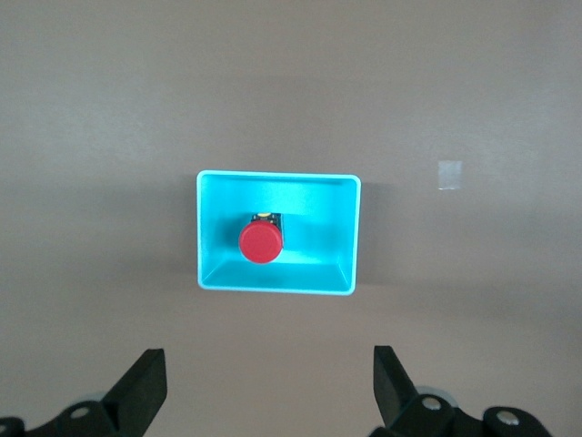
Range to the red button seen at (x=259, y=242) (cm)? 30.8 cm.
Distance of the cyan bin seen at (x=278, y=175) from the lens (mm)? 308 mm.
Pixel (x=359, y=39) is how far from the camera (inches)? 13.9 in.
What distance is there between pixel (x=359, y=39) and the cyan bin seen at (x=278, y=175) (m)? 0.170 m.
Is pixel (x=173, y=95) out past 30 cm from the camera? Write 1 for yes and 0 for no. 1
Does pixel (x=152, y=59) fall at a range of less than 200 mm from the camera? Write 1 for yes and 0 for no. 0
